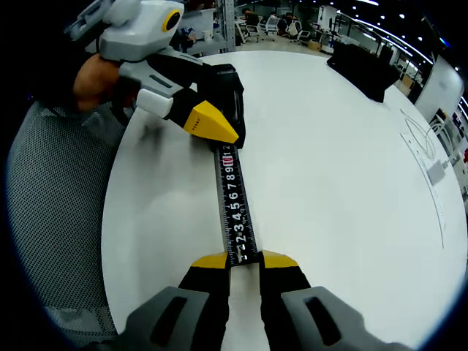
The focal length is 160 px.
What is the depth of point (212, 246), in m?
0.129
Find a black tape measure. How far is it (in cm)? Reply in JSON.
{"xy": [241, 245], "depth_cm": 11.4}
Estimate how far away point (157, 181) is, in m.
0.163
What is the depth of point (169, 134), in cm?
19.9
